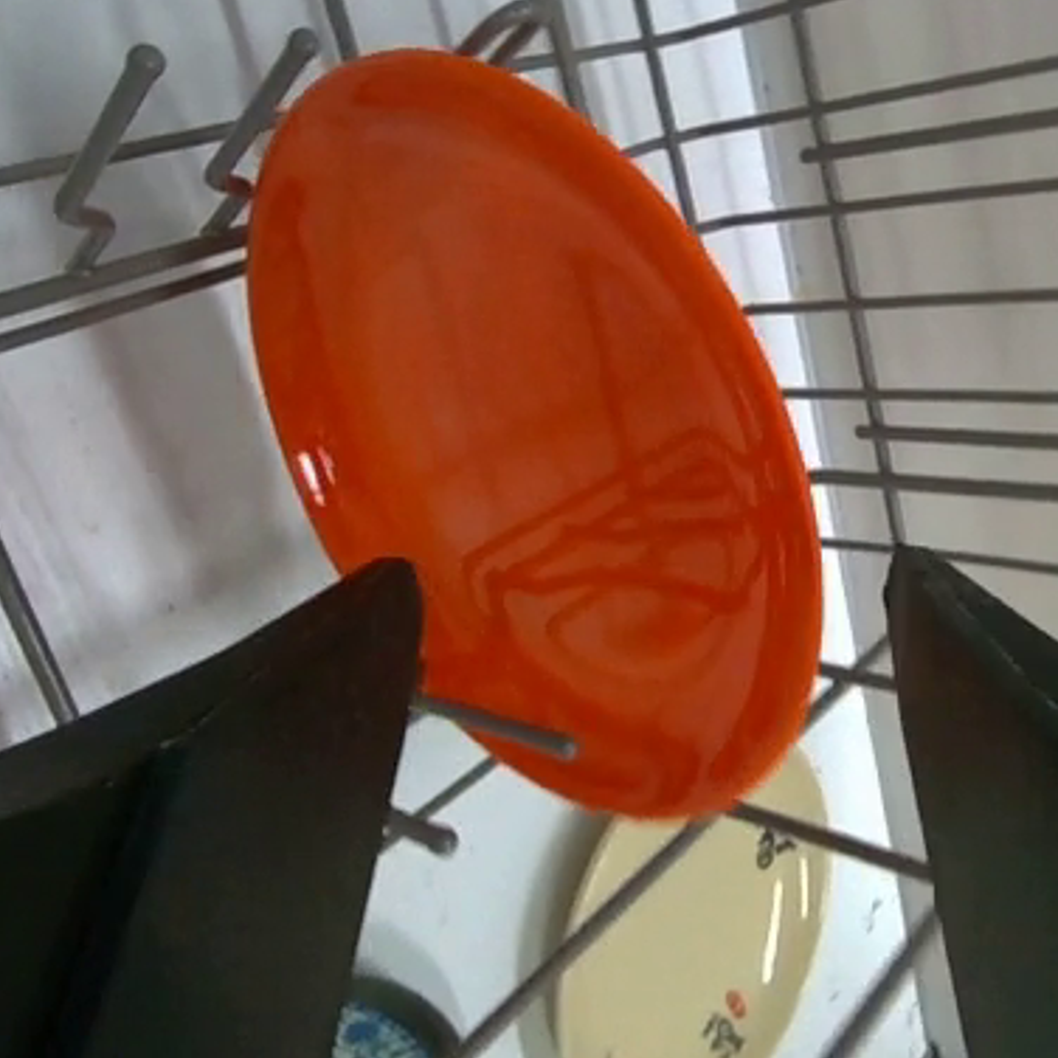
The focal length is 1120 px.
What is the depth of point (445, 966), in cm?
33.5
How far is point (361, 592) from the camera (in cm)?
12.7
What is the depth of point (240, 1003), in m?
0.089
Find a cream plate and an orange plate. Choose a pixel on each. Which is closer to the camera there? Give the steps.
Cream plate: pixel (676, 1005), depth ≈ 41.7 cm
Orange plate: pixel (521, 386), depth ≈ 19.8 cm
Comparison: 19.8 < 41.7
Answer: orange plate
